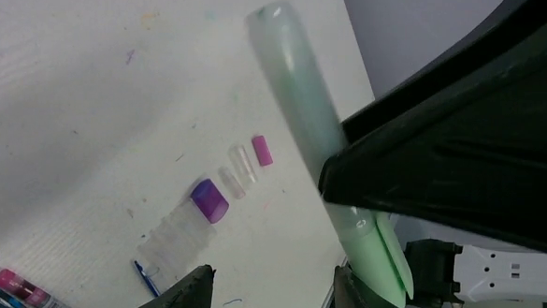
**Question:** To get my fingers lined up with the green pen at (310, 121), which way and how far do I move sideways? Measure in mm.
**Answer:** right 12 mm

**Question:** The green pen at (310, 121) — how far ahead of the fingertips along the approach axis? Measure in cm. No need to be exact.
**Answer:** around 1 cm

